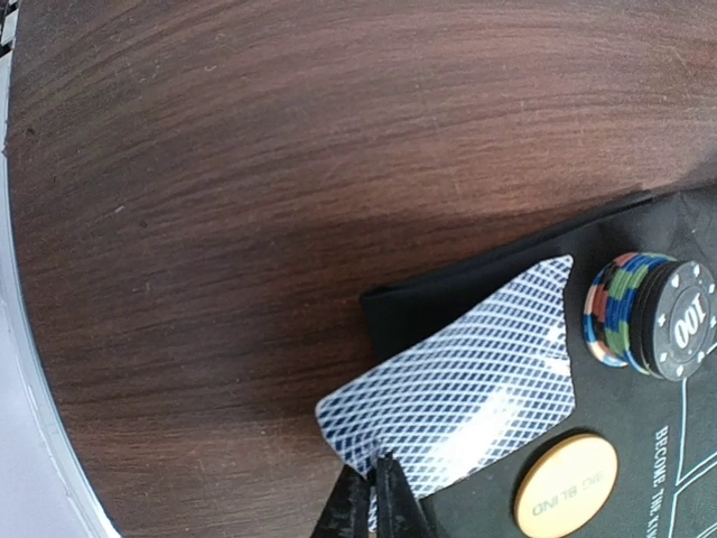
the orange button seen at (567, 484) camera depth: 116 millimeters.
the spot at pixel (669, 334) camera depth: 87 millimeters.
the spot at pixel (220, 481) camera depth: 111 millimeters.
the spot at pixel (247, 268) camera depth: 108 millimeters.
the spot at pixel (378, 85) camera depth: 107 millimeters.
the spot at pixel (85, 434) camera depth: 106 millimeters.
